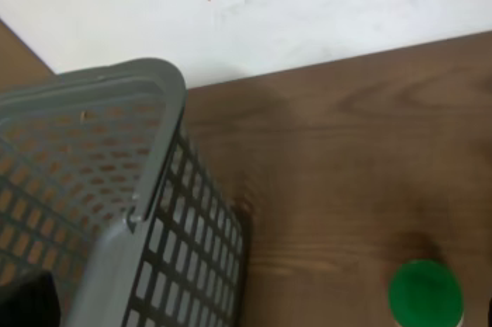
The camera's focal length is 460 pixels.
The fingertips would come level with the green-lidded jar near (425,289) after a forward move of 24.0 cm.
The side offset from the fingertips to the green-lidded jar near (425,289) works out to 14.0 cm right.
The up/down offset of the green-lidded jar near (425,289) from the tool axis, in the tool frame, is 23.6 cm down.
